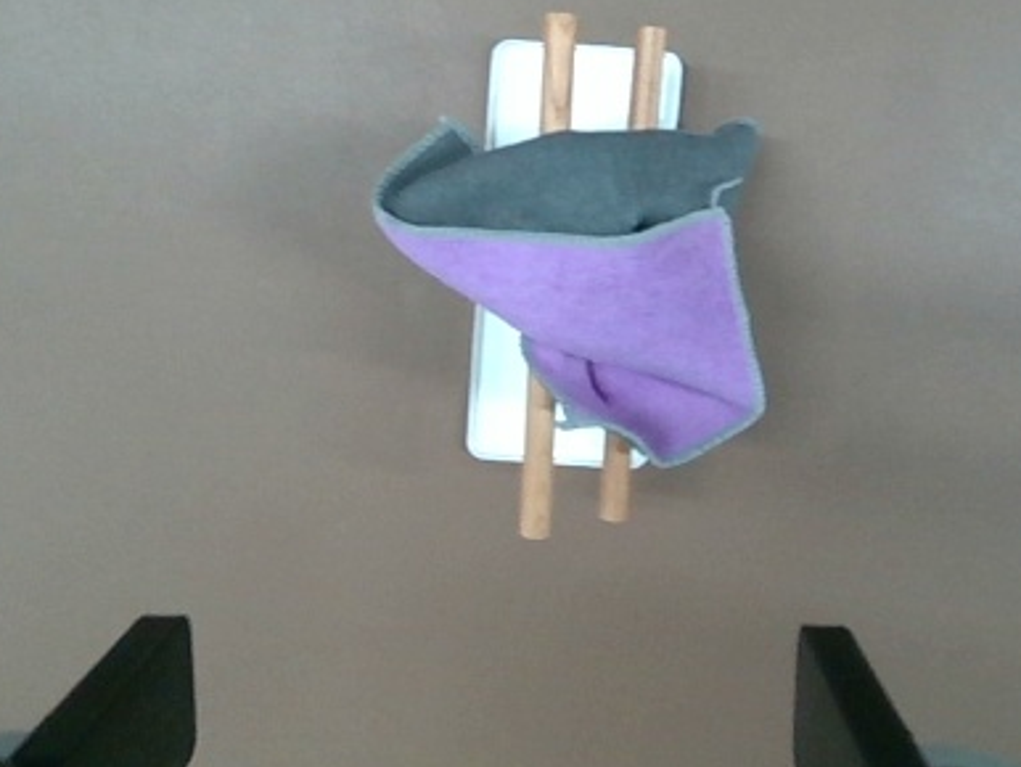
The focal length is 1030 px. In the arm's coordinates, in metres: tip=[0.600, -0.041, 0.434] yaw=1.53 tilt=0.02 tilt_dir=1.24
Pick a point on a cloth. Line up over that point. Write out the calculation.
Cloth: pixel (591, 239)
Where the gripper would land: (527, 370)
Offset right in the image ≈ 0.029 m
Offset up in the image ≈ 0.060 m
Image right, in the arm's axes = (cos(yaw), sin(yaw)) = (cos(1.53), sin(1.53)) = (0.041, 0.999)
Image up, in the arm's axes = (-sin(yaw), cos(yaw)) = (-0.999, 0.041)
Move = offset right * image right + offset up * image up = 0.029 * (0.041, 0.999) + 0.060 * (-0.999, 0.041) = (-0.059, 0.031) m
New position = tip + move = (0.600, -0.041) + (-0.059, 0.031) = (0.541, -0.010) m
Length of the move = sqrt((-0.059)^2 + 0.031^2) = 0.067 m
Already lined up (within 0.02 m)? 0.067 >= 0.02, so no
